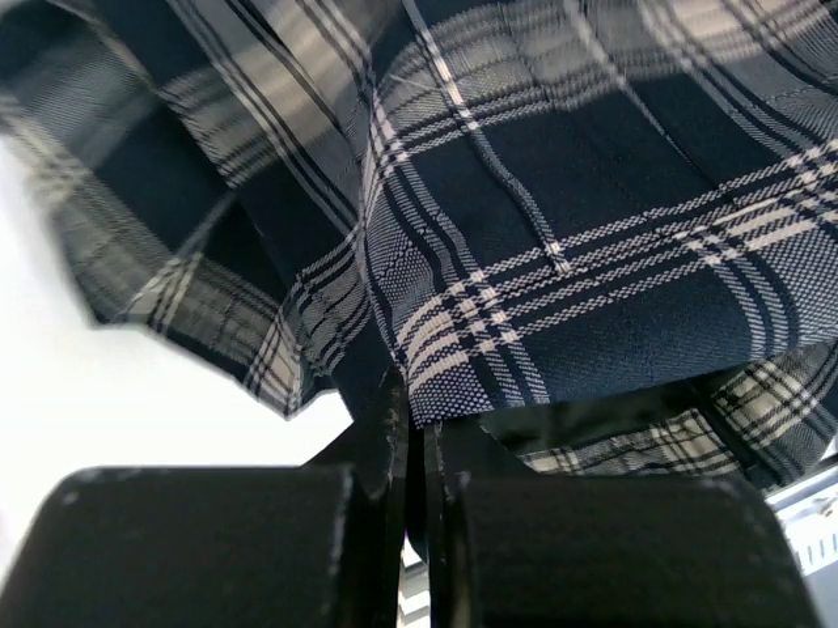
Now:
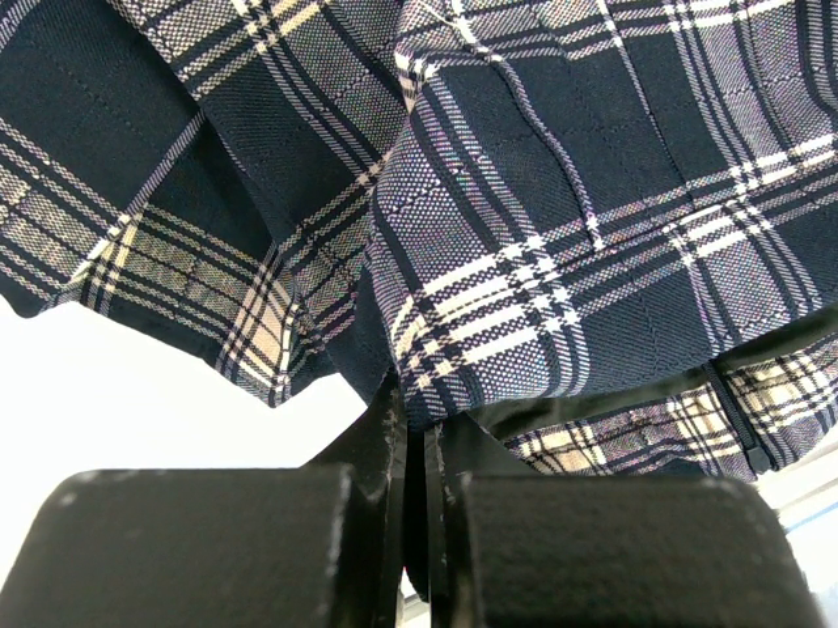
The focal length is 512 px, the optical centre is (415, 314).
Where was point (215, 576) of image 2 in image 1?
on the gripper
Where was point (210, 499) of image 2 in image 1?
on the gripper
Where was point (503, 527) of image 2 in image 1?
on the gripper
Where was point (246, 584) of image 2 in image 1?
on the gripper
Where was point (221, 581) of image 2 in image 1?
on the gripper
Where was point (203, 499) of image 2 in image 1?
on the gripper
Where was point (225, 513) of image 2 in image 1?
on the gripper
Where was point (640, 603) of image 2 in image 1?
on the gripper
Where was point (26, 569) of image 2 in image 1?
on the gripper
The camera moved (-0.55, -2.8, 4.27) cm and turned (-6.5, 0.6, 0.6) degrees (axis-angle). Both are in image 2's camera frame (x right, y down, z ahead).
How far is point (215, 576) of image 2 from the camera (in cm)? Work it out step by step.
Match in image 1: it moves with the camera, so can't triangulate
Depth by eye ~ 3.0 cm
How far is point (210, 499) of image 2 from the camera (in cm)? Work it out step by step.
Match in image 1: it moves with the camera, so can't triangulate
Depth by eye ~ 3.4 cm
